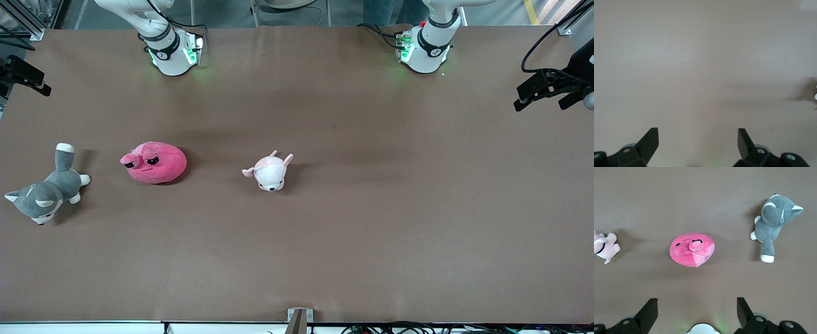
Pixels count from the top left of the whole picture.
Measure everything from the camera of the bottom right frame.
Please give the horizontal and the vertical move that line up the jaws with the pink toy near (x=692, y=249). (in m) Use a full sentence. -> Getting the TCP in line with the pink toy near (x=692, y=249) takes 0.034 metres to the left and 0.029 metres up.
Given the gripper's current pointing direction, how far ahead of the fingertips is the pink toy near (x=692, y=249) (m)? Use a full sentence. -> Looking down the gripper's axis, the fingertips are behind the pink toy near (x=692, y=249) by 0.307 metres.
